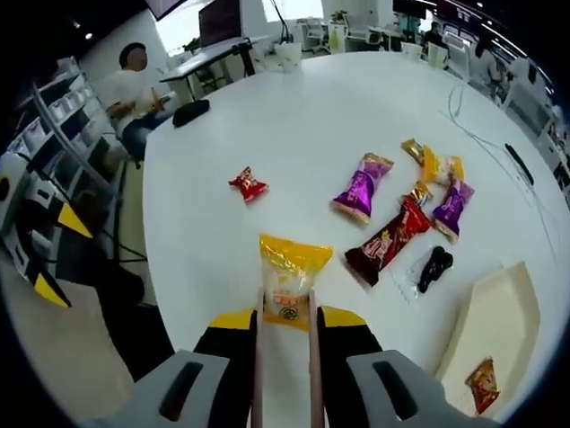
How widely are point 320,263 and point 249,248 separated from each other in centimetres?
7.8

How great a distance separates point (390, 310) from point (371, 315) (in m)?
0.018

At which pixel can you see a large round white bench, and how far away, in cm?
(356, 132), 23.8 cm

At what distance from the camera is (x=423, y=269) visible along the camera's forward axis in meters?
0.136

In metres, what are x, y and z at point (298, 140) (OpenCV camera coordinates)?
(0.018, -0.100, 0.246)

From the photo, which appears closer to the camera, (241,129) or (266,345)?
(266,345)

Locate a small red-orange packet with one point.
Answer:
[482,384]

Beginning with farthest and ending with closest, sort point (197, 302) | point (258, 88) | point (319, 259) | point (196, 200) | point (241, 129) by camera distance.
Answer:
point (258, 88) → point (241, 129) → point (196, 200) → point (197, 302) → point (319, 259)

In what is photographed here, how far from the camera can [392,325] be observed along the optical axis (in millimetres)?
120

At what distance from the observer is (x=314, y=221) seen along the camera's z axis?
0.181 m

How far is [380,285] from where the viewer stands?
0.459ft

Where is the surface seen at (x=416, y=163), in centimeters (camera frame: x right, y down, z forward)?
(16.9, -6.7, 19.5)

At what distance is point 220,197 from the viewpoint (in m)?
0.220

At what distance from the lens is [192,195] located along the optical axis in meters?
0.231

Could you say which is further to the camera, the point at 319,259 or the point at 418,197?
the point at 418,197

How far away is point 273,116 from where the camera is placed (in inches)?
11.45

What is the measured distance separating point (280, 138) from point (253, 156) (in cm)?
4.6

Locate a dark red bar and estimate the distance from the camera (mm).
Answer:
[389, 240], 145 mm

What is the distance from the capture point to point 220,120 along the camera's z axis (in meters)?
0.323

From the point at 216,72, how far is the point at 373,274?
3653mm

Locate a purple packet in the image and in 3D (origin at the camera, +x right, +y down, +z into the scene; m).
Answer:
(361, 188), at (0.073, -0.025, 0.172)

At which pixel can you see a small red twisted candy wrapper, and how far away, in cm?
(248, 184), 20.4 cm

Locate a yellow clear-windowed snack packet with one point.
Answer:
(289, 280)
